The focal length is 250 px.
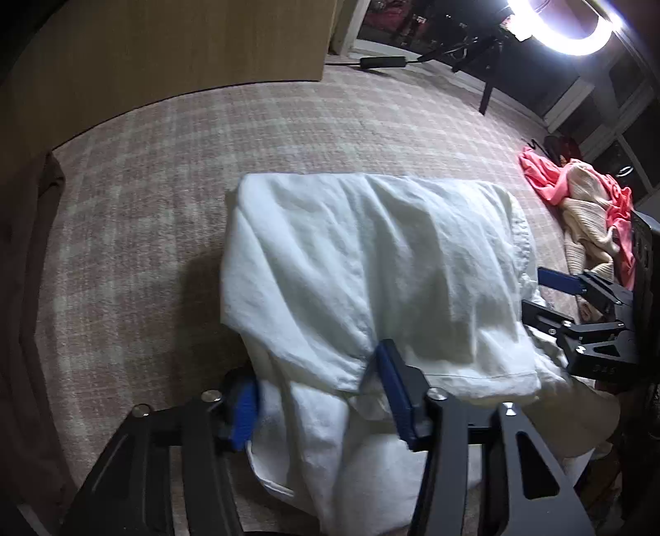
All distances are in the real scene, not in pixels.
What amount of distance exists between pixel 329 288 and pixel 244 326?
1.47 inches

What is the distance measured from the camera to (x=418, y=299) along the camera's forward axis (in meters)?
0.12

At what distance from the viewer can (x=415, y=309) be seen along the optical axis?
11.5 cm

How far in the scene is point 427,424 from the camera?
6.6cm

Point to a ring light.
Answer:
(565, 24)

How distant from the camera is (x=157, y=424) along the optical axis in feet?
0.20

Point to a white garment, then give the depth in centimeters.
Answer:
(371,271), 11.4 centimeters

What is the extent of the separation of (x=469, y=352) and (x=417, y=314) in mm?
39

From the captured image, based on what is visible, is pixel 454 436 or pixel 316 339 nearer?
pixel 454 436

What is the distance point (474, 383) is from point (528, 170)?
1.055 ft

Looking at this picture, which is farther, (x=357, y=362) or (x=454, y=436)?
(x=357, y=362)

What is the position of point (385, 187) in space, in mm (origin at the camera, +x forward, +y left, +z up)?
(119, -29, 44)

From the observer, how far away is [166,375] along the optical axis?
11.1cm

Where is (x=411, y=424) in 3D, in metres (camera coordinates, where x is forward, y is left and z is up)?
(0.067, -0.027, -0.047)

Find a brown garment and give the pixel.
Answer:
[24, 288]

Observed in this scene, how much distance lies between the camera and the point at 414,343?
11.7 cm

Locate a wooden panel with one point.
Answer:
(164, 54)

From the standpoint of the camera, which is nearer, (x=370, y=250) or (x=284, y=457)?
(x=284, y=457)

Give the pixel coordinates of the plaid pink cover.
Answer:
(144, 205)

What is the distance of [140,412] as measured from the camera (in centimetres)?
6.5

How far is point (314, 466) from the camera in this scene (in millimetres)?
83

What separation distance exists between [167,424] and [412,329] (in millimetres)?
113
